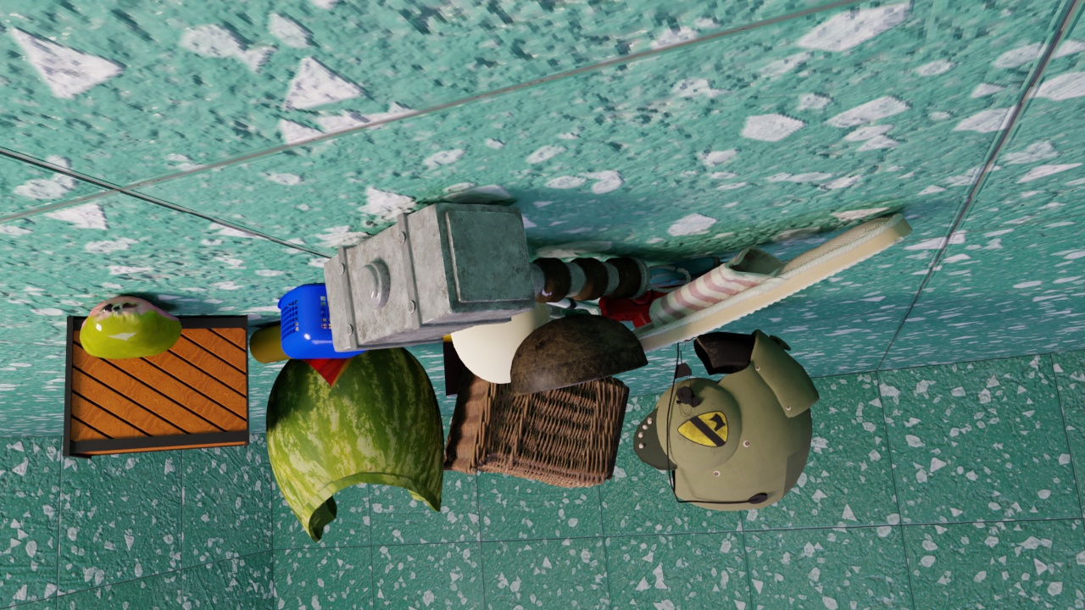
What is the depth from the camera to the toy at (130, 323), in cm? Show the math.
Edges: (80, 331), (181, 326)
Real span across the view ≈ 9.8 cm
Span in the image = √((181 − 80)² + (331 − 326)²) = 101 px
Focal length ≈ 780 px
Depth = focal length × real span ÷ span in the image = 780 × 9.8 ÷ 101 = 75.7 cm
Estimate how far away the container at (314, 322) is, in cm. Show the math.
Edges: (283, 351), (364, 351)
Real span across the view ≈ 8.2 cm
Span in the image = 364 − 283 = 81 px
Depth = focal length × real span ÷ span in the image = 780 × 8.2 ÷ 81 = 79.0 cm
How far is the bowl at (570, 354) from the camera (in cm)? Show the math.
Edges: (510, 374), (640, 342)
Real span across the view ≈ 11.7 cm
Span in the image = √((640 − 510)² + (374 − 342)²) = 134 px
Depth = focal length × real span ÷ span in the image = 780 × 11.7 ÷ 134 = 68.1 cm
